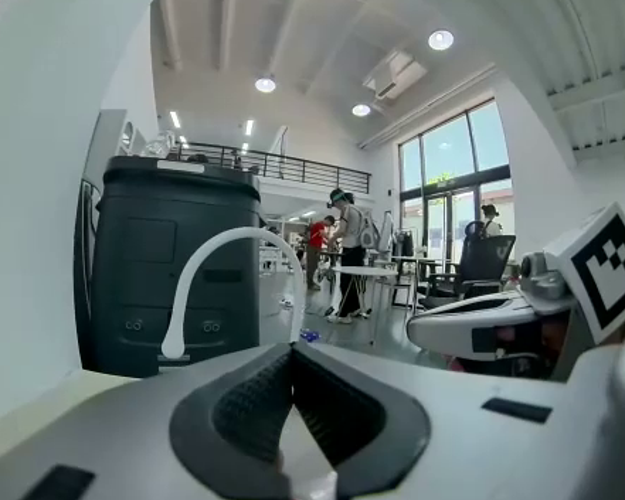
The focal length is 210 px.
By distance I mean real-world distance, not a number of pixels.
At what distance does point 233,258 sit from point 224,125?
5.81 metres

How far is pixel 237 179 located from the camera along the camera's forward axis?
573mm

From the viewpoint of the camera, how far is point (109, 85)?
3.494ft

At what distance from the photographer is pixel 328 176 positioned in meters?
6.10

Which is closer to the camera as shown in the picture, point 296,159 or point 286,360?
point 286,360

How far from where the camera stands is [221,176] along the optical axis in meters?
0.54

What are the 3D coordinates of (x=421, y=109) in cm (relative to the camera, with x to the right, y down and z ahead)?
(283.4, -344.7, 451.8)

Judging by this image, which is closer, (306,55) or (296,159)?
(306,55)

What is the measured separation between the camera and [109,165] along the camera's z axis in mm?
396

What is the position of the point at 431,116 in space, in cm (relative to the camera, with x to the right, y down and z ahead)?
(308.4, -326.9, 453.1)

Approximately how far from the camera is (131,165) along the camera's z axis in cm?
41.3

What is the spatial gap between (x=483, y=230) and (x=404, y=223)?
4.34 meters

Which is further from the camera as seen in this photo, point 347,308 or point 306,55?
point 306,55

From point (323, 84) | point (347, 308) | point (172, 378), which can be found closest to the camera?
point (172, 378)

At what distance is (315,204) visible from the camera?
6.14 m

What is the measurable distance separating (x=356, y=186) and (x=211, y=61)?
5409 millimetres

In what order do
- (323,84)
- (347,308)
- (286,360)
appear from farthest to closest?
1. (323,84)
2. (347,308)
3. (286,360)

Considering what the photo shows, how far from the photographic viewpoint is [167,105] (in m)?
4.11

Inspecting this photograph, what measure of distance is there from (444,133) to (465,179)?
4.656 ft

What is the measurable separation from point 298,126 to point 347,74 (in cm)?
194.8

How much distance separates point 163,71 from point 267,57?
2.78 m

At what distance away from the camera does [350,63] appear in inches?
160.93

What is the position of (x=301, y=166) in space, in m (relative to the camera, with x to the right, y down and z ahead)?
(-0.293, -2.384, 5.812)
